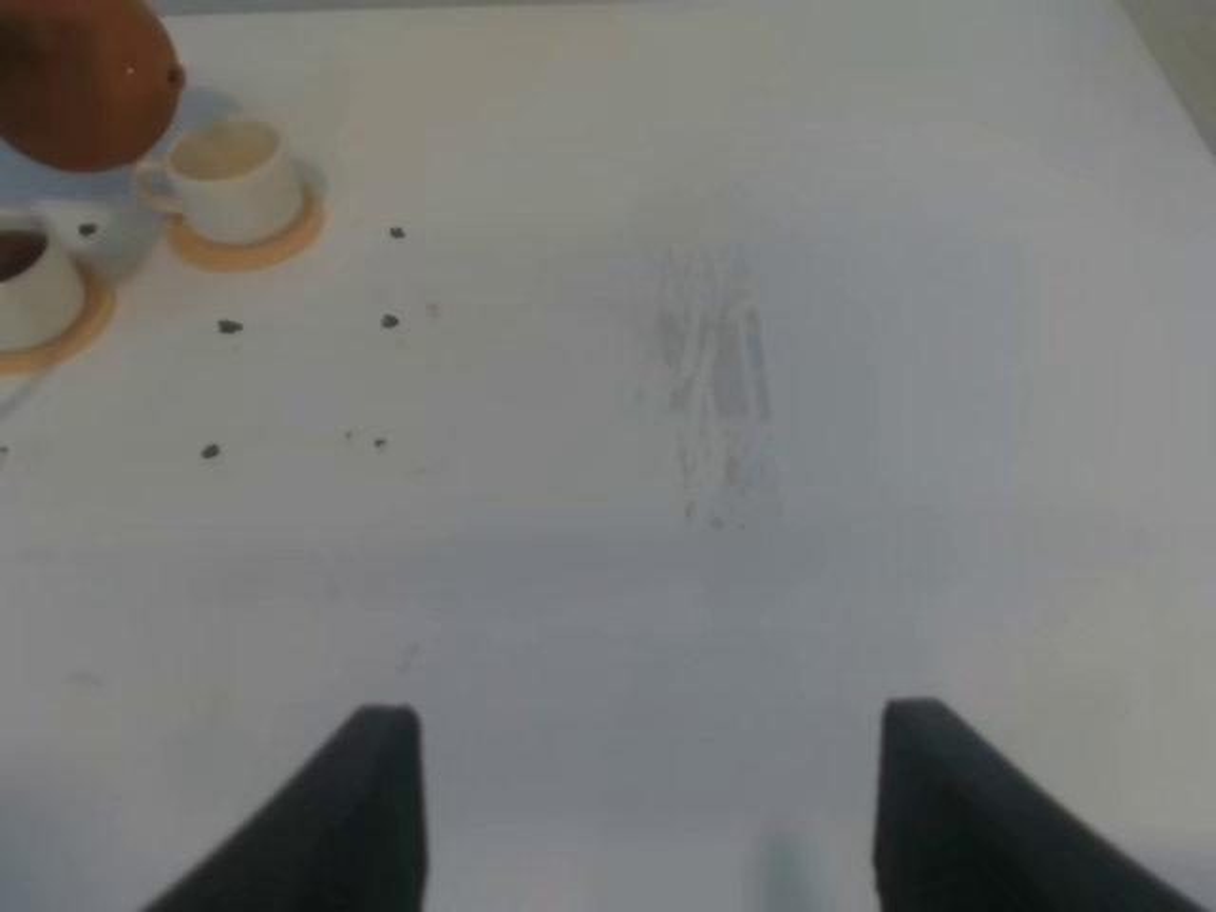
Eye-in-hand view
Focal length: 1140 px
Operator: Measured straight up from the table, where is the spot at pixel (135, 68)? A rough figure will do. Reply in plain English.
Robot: Measured up from the table, the spot at pixel (135, 68) is at 9 centimetres.
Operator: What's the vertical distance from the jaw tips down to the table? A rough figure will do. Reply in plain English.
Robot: The fingertips are 24 centimetres off the table.
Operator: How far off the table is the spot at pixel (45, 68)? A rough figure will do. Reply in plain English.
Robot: Relative to the table, the height of the spot at pixel (45, 68) is 10 centimetres.
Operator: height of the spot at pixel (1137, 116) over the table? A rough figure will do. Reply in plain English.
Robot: Measured up from the table, the spot at pixel (1137, 116) is at 0 centimetres.
